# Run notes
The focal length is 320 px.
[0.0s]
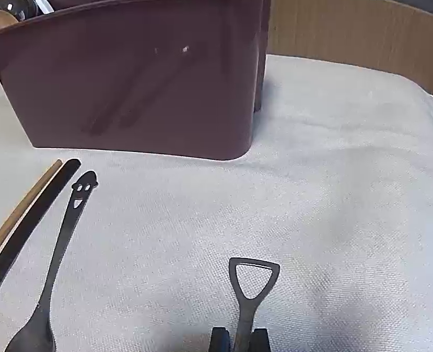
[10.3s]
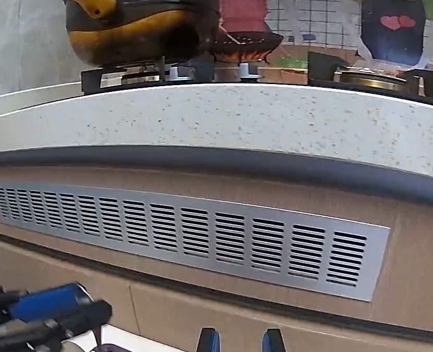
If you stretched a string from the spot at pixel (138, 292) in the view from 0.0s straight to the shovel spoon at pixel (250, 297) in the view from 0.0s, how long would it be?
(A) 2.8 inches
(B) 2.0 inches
B

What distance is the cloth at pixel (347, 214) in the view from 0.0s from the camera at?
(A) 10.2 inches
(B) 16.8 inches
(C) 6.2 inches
C

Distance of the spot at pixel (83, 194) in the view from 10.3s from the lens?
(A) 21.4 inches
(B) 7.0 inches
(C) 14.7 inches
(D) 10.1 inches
C

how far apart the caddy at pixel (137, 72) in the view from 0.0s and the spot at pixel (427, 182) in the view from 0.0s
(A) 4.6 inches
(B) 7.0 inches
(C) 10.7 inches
B

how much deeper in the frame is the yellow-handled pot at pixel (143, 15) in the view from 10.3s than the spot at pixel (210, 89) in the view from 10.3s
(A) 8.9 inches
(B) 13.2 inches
A

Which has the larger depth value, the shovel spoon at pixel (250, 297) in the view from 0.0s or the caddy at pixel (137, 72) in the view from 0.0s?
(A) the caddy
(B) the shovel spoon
A

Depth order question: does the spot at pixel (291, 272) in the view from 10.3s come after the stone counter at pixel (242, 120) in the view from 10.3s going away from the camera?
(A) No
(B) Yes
B

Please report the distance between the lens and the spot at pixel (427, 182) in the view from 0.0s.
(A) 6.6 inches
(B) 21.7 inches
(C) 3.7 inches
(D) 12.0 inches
A

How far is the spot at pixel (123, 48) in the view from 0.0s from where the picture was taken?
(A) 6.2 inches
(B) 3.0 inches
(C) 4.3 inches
A

